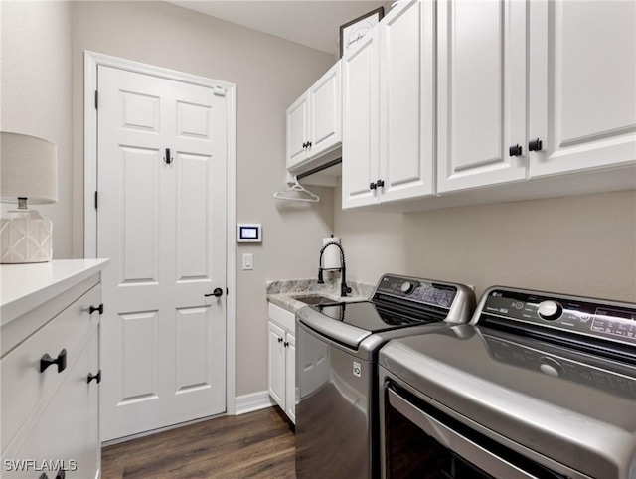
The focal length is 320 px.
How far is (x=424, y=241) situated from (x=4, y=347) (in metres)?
1.75

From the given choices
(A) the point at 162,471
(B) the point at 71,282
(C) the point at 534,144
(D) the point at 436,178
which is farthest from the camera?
(A) the point at 162,471

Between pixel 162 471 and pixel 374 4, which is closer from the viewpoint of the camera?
pixel 162 471

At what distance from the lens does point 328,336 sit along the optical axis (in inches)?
51.5

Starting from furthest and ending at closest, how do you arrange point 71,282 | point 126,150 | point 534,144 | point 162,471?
point 126,150 > point 162,471 > point 534,144 > point 71,282

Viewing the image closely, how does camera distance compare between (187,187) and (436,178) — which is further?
(187,187)

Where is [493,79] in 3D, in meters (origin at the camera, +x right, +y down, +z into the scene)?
(0.58, -0.53, 1.05)

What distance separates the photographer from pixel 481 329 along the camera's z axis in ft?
3.92

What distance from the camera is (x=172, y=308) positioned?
86.4 inches

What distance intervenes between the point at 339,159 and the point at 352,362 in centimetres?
137

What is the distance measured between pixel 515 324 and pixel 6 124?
1915 mm

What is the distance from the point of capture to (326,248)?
248 cm

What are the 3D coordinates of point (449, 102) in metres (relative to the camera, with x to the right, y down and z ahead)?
(0.50, -0.52, 1.21)

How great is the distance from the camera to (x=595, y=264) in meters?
1.13

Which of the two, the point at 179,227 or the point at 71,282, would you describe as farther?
the point at 179,227

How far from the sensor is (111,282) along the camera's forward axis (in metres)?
2.03

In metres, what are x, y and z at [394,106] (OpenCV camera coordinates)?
(0.35, -0.61, 1.46)

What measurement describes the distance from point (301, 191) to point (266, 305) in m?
0.96

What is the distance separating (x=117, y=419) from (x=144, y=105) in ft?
6.70

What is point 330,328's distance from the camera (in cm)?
131

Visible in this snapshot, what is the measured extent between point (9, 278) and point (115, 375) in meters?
1.69

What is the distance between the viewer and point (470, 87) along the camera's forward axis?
44.6 inches

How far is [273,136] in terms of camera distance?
2.56 meters
